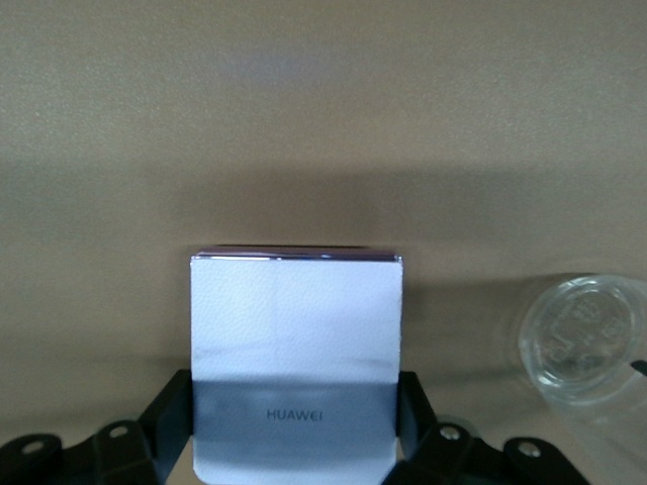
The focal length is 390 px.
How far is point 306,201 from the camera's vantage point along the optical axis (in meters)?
0.15

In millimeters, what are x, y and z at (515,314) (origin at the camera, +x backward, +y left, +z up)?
(-175, -85, -32)

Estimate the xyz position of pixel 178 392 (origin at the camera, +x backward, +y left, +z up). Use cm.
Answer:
(-13.4, 5.1, -5.1)

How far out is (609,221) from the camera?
0.554 ft

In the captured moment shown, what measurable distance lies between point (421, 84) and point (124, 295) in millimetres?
143

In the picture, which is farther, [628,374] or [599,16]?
[628,374]

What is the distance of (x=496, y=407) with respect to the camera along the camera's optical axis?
185mm

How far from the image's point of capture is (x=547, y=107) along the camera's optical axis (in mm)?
156

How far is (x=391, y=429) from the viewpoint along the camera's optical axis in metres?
0.14

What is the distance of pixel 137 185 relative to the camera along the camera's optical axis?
0.485ft

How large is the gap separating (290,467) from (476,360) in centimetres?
9.4

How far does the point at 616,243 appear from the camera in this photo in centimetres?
17.2

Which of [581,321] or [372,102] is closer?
[372,102]

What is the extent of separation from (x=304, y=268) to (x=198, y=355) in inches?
1.91

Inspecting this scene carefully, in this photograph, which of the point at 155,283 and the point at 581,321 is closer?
the point at 155,283

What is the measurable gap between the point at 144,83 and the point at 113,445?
0.388ft

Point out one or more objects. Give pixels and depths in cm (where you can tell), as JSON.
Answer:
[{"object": "pale lavender-white rectangle marked HUAWEI", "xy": [296, 333], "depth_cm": 13.7}, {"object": "clear cup", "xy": [580, 338]}]

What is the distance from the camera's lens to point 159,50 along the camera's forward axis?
0.14 metres
